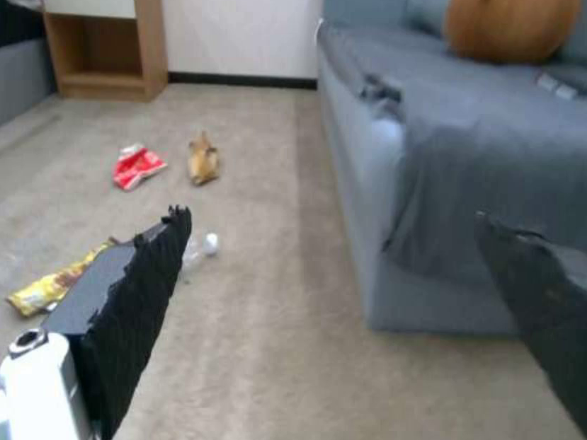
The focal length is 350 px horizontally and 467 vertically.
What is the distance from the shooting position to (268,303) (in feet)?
2.22

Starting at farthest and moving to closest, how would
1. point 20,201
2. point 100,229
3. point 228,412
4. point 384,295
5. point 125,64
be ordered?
point 125,64 → point 20,201 → point 100,229 → point 384,295 → point 228,412

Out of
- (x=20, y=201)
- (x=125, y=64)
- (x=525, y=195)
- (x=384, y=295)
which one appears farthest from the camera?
(x=125, y=64)

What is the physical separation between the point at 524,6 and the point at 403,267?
0.66 metres

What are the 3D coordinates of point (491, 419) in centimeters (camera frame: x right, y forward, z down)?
(29.6, 50.4, 22.5)

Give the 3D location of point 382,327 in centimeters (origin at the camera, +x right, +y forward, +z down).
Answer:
(16.0, 61.9, 14.6)

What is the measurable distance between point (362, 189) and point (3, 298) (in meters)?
0.68

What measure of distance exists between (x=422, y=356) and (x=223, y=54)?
1.64 meters

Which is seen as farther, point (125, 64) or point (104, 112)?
point (125, 64)

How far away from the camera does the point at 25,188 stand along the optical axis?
3.211ft

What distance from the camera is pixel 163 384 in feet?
1.76

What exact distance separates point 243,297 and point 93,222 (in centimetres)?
45.0

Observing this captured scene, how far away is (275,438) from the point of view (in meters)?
0.48

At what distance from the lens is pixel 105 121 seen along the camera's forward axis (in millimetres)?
1417

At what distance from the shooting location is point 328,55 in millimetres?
1117

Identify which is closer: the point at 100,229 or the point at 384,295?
the point at 384,295

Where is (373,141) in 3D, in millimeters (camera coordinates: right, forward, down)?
(119, 512, -87)

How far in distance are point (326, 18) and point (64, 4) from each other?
1.12m

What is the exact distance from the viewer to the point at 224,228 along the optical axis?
86.7 centimetres

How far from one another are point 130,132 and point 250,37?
0.79m

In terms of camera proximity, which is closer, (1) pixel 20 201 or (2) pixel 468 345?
(2) pixel 468 345

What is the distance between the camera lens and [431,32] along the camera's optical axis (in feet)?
4.42

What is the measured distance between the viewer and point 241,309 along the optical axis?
661mm
